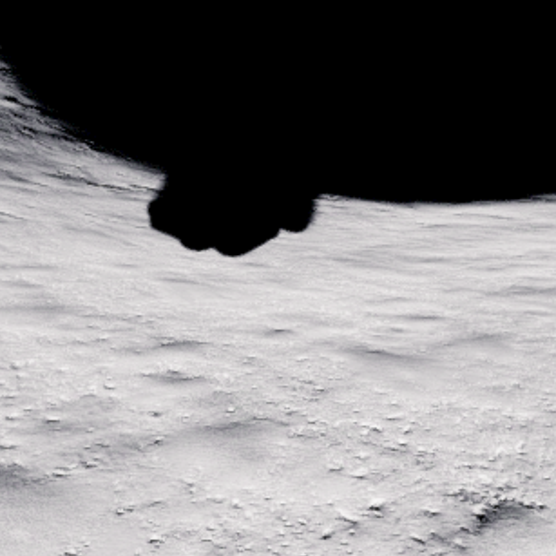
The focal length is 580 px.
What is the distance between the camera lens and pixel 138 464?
4.45 meters

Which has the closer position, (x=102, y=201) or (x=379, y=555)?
(x=379, y=555)

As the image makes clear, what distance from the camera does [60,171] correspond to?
18636 mm

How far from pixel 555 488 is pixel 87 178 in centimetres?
1693

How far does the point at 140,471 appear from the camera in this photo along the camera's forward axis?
4368mm

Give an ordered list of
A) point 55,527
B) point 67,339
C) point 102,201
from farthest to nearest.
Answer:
point 102,201 > point 67,339 > point 55,527

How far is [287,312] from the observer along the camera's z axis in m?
8.72

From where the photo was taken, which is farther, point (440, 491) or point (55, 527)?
point (440, 491)

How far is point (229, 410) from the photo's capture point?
531cm

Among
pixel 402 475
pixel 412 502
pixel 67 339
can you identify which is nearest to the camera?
pixel 412 502

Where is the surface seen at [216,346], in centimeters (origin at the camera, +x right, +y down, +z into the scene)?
(-66, 79, 697)

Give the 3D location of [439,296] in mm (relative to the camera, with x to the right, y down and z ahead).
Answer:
(2889, 315, 9978)

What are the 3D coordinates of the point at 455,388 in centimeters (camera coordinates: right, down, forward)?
(189, 116, 597)

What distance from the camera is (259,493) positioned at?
4137 mm

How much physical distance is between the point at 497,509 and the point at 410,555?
84 cm

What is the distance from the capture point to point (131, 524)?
3822mm

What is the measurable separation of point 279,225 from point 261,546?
1286 centimetres

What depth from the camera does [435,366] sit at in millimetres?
6621

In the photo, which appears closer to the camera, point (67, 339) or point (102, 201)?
point (67, 339)

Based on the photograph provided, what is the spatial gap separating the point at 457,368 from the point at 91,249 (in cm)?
778

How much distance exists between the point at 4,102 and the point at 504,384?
24493mm

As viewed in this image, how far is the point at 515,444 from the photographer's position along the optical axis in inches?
191

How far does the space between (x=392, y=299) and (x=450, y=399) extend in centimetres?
408
